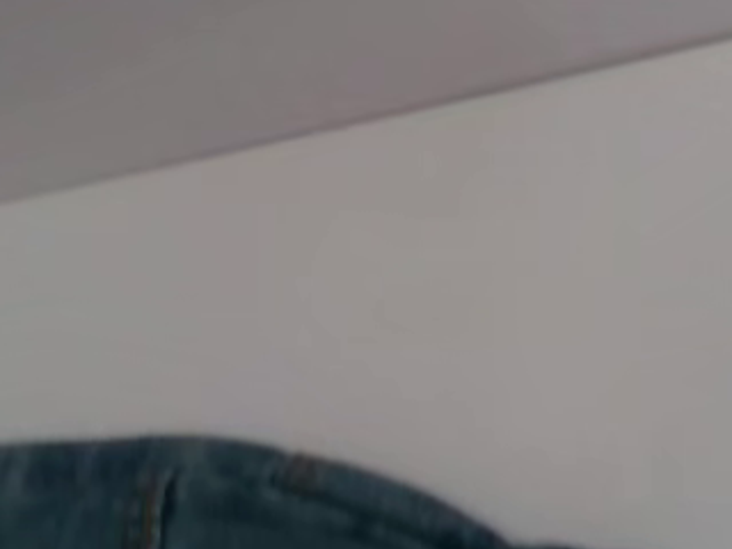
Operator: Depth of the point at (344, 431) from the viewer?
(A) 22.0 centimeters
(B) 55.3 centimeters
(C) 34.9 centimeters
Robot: C
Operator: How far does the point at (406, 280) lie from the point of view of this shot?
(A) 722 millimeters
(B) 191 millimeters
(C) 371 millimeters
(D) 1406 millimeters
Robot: C
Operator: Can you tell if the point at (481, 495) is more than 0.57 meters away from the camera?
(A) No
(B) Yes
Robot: A
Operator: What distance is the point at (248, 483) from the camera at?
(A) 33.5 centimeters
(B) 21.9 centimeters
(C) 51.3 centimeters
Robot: A
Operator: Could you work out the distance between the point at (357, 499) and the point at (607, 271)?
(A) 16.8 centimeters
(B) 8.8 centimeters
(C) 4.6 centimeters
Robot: B
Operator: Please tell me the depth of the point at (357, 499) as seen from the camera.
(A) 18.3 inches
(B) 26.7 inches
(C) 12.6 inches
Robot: C
